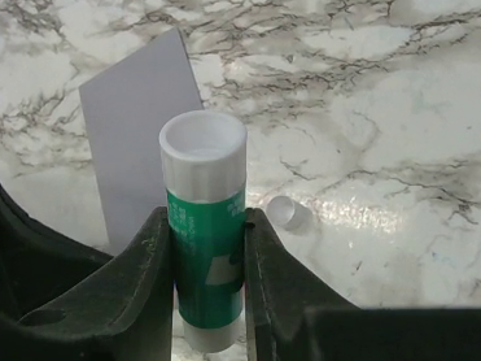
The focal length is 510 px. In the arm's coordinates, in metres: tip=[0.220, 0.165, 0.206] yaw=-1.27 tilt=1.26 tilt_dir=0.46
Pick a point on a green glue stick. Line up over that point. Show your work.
Green glue stick: at (201, 142)
Going straight down, the gripper lands at: (361, 283)
Gap right in the picture ≈ 0.018 m, after correcting for the viewing angle (in raw pixels, the point is left of the landing spot)
Gap up in the picture ≈ 0.008 m
Picture right, in the arm's axes = (cos(yaw), sin(yaw)) = (cos(-1.27), sin(-1.27)) = (0.296, -0.955)
Picture up, in the arm's axes = (-sin(yaw), cos(yaw)) = (0.955, 0.296)
Move = gap right · picture right + gap up · picture up = 0.018 · (0.296, -0.955) + 0.008 · (0.955, 0.296) = (0.013, -0.015) m
Target = tip + move = (0.220, 0.165) + (0.013, -0.015) = (0.233, 0.150) m
Distance to move = √(0.013² + (-0.015)²) = 0.01985 m
Lined up already (within 0.02 m)? 0.01985 < 0.02, so yes
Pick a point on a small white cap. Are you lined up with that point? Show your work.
Small white cap: at (285, 213)
Going straight down, the gripper lands at: (361, 283)
Gap right in the picture ≈ -0.044 m
Gap up in the picture ≈ 0.047 m
Picture right, in the arm's axes = (cos(yaw), sin(yaw)) = (cos(-1.27), sin(-1.27)) = (0.296, -0.955)
Picture up, in the arm's axes = (-sin(yaw), cos(yaw)) = (0.955, 0.296)
Move = gap right · picture right + gap up · picture up = -0.044 · (0.296, -0.955) + 0.047 · (0.955, 0.296) = (0.032, 0.056) m
Target = tip + move = (0.220, 0.165) + (0.032, 0.056) = (0.252, 0.221) m
Distance to move = √(0.032² + 0.056²) = 0.064 m
Lined up (within 0.02 m)? 0.064 ≥ 0.02, so no
